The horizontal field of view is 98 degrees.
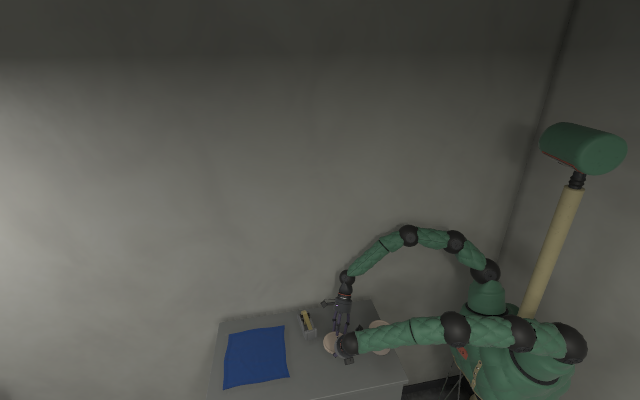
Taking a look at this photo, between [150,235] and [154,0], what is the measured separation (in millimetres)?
847

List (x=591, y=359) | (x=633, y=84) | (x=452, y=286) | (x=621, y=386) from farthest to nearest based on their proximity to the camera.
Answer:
(x=452, y=286) > (x=591, y=359) > (x=621, y=386) > (x=633, y=84)

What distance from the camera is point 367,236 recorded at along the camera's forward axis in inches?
54.23

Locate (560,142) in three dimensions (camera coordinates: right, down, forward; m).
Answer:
(0.710, -0.170, 0.832)

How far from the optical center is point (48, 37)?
0.858 meters

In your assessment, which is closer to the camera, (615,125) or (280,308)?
(615,125)

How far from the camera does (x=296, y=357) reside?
48.67 inches

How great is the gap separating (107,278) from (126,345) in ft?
1.361

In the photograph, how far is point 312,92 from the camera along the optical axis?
105.8 cm

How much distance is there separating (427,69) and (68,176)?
1404mm

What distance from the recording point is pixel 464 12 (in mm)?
1036

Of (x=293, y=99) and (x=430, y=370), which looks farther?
(x=430, y=370)

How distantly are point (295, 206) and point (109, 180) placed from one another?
0.715 metres

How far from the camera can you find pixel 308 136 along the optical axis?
1.123 meters

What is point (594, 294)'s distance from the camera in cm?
111.9

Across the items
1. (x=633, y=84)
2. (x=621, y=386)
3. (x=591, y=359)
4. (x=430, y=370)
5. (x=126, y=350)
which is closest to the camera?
(x=633, y=84)

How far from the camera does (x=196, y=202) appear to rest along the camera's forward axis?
1154 mm

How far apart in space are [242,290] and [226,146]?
0.713 metres

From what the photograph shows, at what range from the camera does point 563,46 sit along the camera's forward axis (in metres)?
1.145

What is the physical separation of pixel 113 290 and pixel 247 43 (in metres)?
1.189

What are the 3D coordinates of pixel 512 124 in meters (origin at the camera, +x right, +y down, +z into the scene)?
(0.863, -0.339, 1.263)

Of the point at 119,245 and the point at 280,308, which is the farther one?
the point at 280,308

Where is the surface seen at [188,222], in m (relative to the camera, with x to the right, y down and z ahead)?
(-0.553, 0.095, 1.184)
